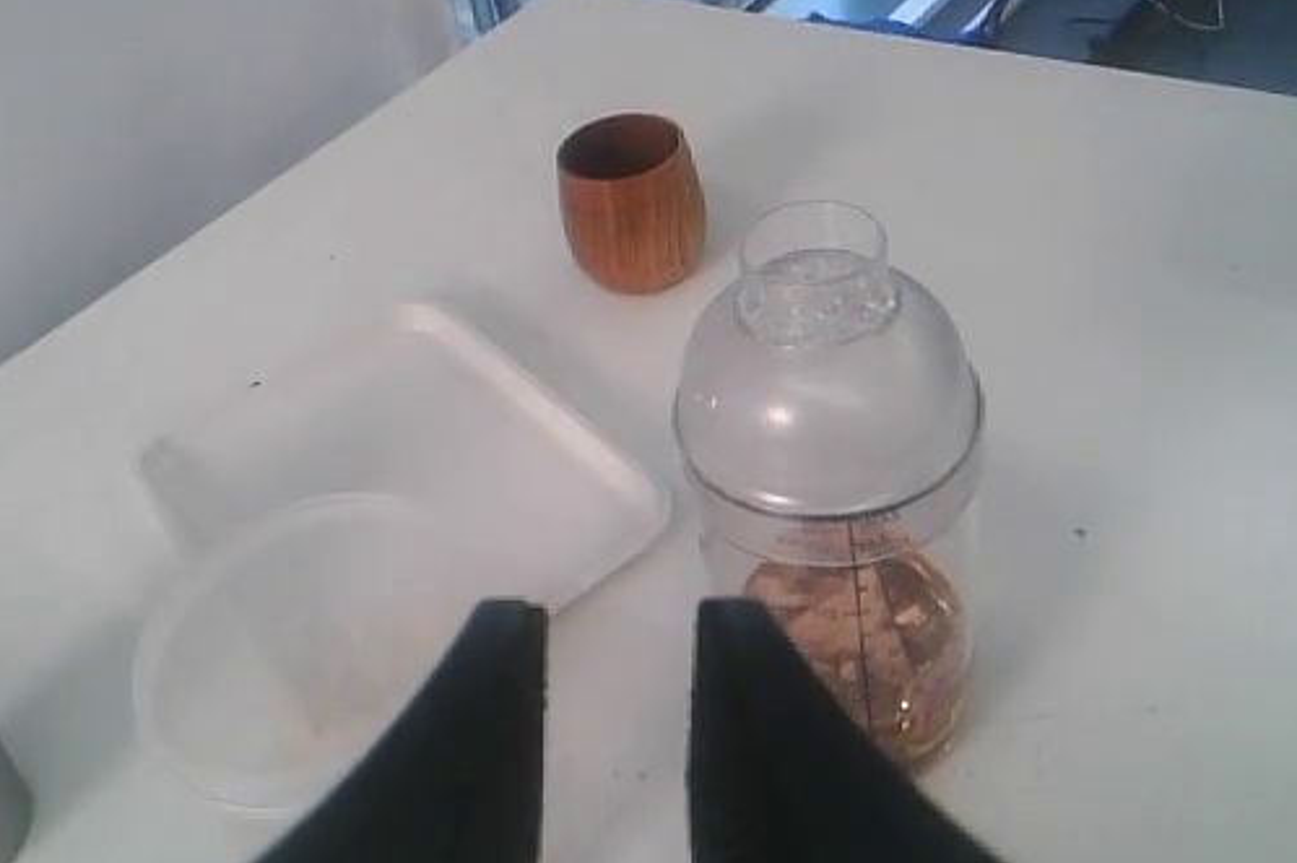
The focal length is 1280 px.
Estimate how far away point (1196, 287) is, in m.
0.59
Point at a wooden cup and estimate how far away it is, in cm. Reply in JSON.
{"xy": [630, 201], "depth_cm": 65.2}
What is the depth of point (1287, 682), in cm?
43.5
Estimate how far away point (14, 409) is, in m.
0.72
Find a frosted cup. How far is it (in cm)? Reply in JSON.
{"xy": [274, 648], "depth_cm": 53.8}
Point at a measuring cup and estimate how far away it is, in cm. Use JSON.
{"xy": [835, 596], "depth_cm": 35.8}
